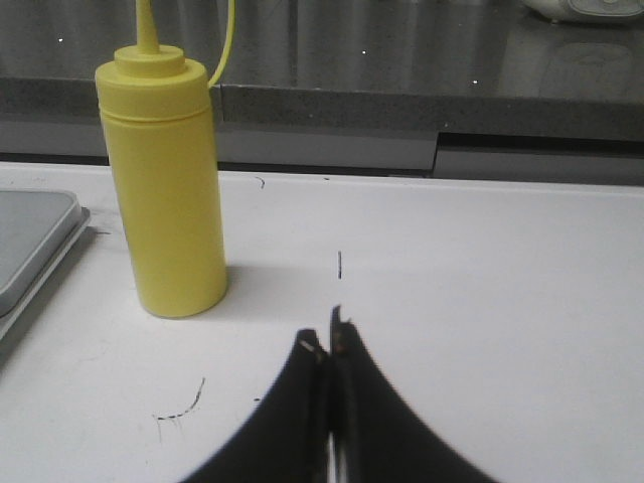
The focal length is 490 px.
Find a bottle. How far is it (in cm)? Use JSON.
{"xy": [168, 181], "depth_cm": 28.8}
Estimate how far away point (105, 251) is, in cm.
40.8
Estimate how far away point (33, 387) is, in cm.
29.0
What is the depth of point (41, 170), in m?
0.53
